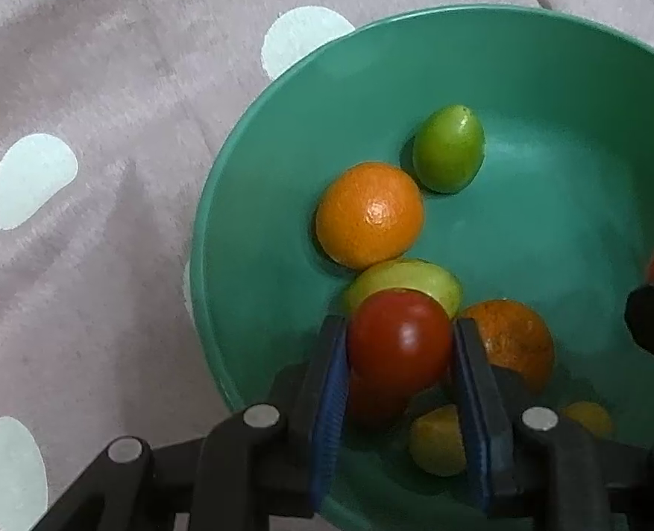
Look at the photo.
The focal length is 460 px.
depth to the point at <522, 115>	20 cm.
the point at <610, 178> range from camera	19 cm.
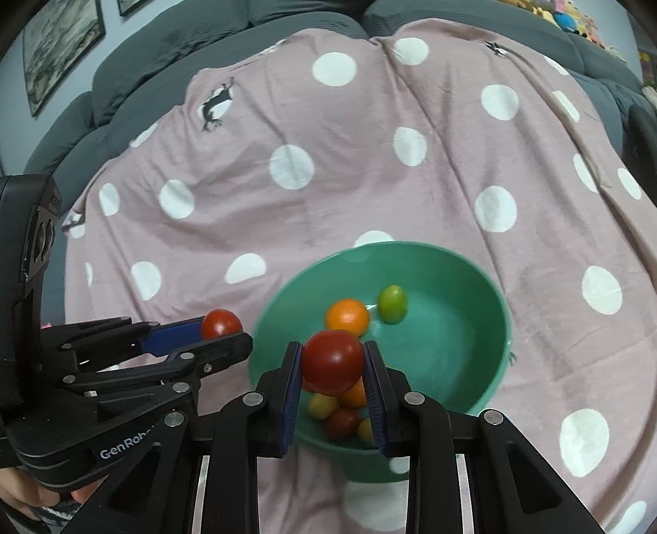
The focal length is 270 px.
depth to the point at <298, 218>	41 cm.
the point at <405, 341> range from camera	25 cm.
